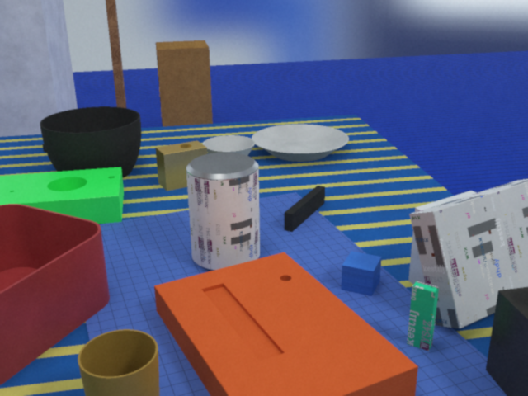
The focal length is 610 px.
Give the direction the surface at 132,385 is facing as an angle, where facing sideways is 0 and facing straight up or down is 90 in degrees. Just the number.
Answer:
2
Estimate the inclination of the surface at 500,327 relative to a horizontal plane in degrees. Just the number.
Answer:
90
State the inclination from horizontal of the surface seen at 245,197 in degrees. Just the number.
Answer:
90
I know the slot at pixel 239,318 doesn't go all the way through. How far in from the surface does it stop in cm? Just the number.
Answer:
0.4
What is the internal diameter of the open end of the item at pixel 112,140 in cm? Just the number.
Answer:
13.7
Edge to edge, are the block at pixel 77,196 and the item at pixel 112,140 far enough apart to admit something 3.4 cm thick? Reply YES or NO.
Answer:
NO
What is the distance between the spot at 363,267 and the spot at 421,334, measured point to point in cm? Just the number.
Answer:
9.8
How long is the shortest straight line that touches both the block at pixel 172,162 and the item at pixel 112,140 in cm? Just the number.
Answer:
4.0
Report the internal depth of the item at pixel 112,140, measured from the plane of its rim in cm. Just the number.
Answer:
8.0
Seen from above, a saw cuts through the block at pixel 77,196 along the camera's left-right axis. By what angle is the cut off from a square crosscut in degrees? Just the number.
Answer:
80
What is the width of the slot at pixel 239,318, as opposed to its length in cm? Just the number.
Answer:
2.1
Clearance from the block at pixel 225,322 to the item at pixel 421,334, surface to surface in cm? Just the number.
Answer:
3.5
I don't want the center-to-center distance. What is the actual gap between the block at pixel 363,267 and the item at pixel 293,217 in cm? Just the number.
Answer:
11.5
